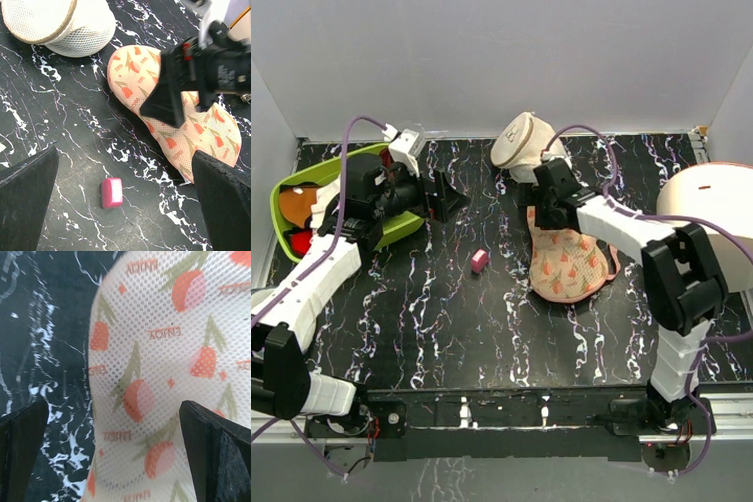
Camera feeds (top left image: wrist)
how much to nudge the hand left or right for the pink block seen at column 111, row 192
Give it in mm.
20 millimetres left
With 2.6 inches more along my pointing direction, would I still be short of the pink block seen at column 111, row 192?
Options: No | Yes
No
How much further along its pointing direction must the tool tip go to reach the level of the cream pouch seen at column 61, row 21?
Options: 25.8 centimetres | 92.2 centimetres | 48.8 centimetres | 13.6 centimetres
25.8 centimetres
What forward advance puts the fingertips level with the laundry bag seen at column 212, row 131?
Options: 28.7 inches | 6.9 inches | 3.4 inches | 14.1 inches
6.9 inches
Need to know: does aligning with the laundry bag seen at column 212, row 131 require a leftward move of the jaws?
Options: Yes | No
No
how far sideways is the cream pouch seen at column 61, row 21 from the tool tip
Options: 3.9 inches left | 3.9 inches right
3.9 inches left
